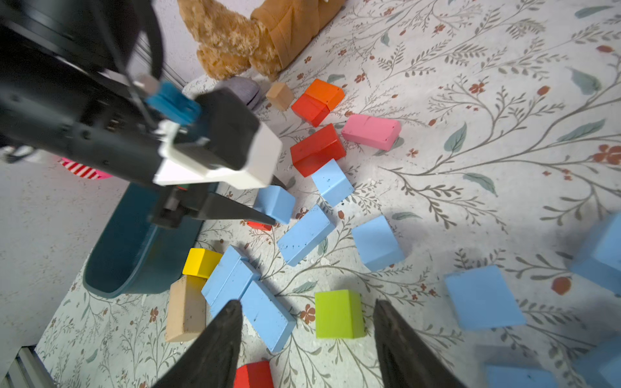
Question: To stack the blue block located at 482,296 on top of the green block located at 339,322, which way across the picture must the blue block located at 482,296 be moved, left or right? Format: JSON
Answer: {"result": "left"}

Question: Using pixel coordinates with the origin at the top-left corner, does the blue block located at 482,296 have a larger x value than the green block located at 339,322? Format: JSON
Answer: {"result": "yes"}

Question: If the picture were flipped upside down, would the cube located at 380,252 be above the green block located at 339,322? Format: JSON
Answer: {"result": "no"}

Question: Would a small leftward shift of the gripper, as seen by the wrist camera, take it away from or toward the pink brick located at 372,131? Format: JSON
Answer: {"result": "away from"}

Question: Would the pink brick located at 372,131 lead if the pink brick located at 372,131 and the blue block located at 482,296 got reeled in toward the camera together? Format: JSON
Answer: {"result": "no"}

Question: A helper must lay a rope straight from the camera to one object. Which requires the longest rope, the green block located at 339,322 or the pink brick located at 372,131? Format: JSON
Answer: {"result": "the pink brick"}

